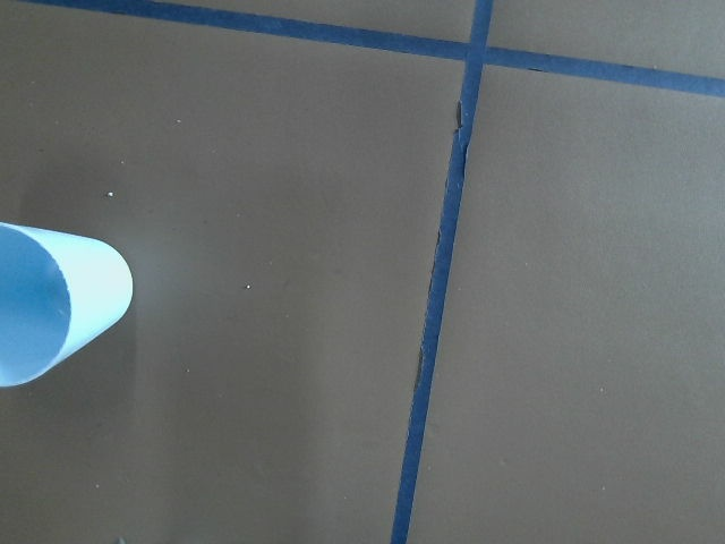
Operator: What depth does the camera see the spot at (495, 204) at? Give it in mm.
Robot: 317 mm
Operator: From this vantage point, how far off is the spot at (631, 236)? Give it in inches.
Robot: 12.5 in
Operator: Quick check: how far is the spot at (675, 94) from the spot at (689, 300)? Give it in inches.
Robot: 4.9 in
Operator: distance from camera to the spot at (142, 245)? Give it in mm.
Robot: 323 mm
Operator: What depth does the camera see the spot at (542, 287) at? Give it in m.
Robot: 0.321 m
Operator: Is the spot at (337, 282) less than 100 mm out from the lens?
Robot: No
